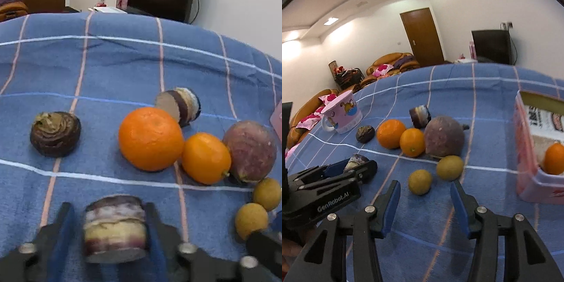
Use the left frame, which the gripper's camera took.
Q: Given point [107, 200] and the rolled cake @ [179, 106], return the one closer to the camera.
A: point [107, 200]
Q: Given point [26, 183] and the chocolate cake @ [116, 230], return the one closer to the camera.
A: chocolate cake @ [116, 230]
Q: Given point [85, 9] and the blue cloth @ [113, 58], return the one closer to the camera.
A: blue cloth @ [113, 58]
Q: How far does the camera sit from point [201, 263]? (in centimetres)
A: 6.9
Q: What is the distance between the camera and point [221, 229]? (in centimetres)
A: 13.2
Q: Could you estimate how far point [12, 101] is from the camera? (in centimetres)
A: 18.2
